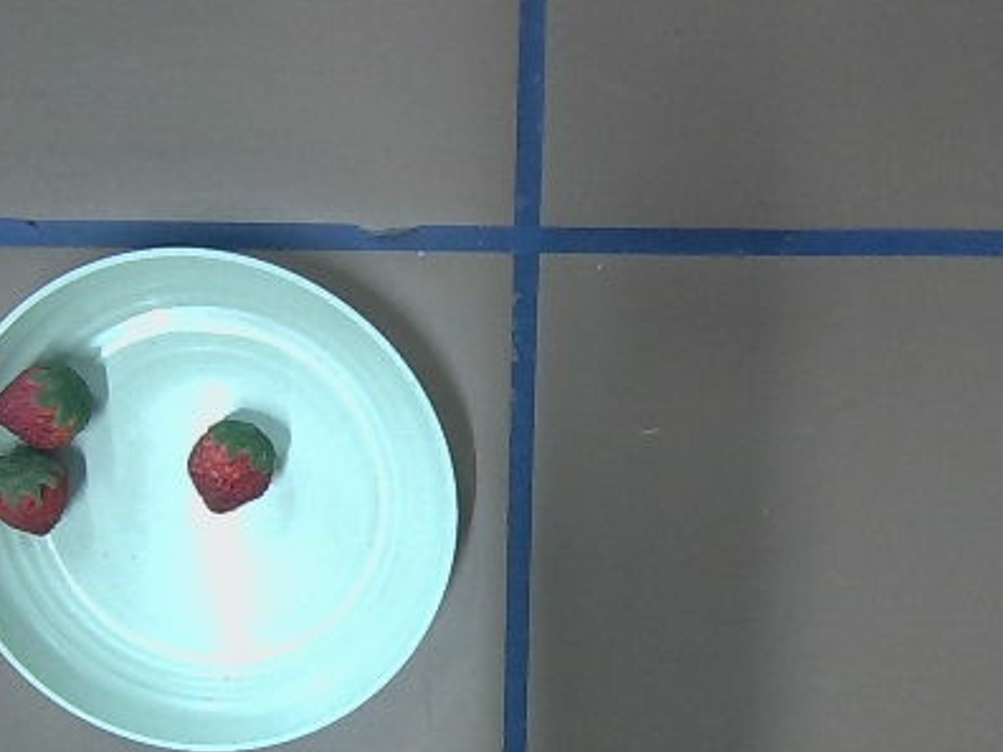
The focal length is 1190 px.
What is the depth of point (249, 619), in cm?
48.3
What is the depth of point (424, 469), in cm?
45.6
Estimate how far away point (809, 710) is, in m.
0.497
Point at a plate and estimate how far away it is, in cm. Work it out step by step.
Location: (307, 657)
Endpoints: (197, 251), (197, 750)
Span in the image = 750 - 251 = 499 px
Real span ≈ 19.6 cm
Depth = focal length * real span / span in the image = 1190 * 19.6 / 499 = 46.7 cm
